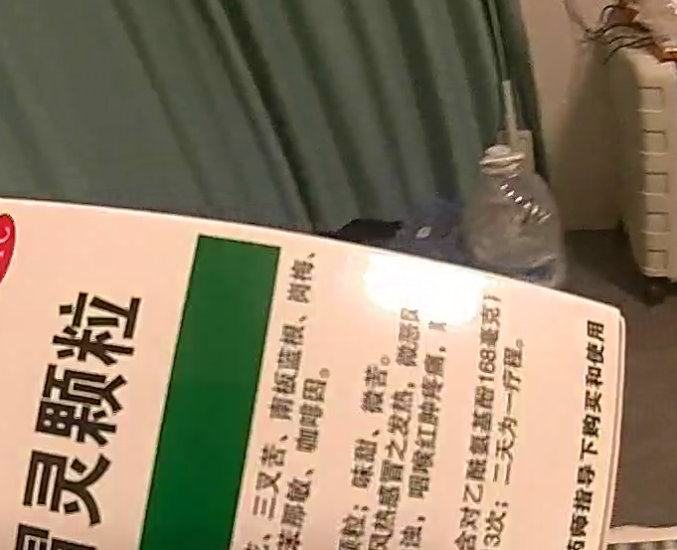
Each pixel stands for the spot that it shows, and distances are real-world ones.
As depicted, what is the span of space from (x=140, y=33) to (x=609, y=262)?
1433 mm

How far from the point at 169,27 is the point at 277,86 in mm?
401

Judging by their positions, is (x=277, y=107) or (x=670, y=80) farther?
(x=277, y=107)

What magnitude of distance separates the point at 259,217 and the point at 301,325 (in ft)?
6.450

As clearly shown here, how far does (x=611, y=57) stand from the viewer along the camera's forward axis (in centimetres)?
139.1

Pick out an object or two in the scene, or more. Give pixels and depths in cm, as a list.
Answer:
- suitcase (676,173): 130.0 cm

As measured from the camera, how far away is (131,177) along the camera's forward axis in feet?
4.760

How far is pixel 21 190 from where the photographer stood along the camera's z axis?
107.7 centimetres

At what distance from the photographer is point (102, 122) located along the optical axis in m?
1.359

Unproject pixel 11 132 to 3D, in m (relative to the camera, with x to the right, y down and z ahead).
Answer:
(-0.624, -0.313, 1.077)

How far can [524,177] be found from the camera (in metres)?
1.370

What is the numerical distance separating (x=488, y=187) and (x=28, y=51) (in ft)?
3.429

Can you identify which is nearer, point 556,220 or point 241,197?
point 556,220

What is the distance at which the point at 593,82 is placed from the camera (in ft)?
5.310

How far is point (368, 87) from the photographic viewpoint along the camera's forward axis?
6.116ft

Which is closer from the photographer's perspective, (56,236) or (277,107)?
(56,236)

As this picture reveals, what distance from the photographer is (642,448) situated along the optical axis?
1.148 metres

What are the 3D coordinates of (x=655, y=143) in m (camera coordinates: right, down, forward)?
(0.742, -0.338, 1.279)
